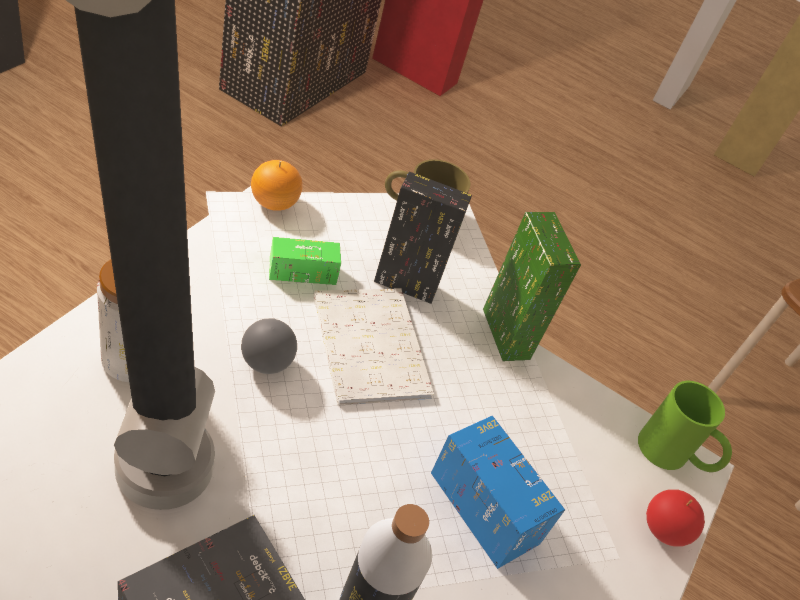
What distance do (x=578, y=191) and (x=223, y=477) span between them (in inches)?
90.84

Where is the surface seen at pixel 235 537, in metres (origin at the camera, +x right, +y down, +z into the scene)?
(-0.161, 0.232, 0.821)

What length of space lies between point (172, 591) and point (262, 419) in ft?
0.800

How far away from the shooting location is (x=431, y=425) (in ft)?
3.349

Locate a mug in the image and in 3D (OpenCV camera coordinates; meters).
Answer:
[682,434], at (0.337, 0.160, 1.004)

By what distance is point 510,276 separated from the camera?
108.6 cm

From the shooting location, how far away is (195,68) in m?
2.978

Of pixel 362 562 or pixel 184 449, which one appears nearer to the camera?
pixel 362 562

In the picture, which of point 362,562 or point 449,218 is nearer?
point 362,562

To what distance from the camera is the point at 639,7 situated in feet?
13.561

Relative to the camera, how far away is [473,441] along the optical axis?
0.918m

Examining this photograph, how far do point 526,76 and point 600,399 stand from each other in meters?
2.574

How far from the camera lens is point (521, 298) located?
1058 millimetres

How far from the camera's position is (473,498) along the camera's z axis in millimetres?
911

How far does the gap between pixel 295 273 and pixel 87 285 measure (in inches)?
51.13

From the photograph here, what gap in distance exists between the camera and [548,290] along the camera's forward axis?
1.020 m

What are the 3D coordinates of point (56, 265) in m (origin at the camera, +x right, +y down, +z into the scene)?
(-0.915, -0.092, 2.243)

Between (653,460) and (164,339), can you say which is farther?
(653,460)
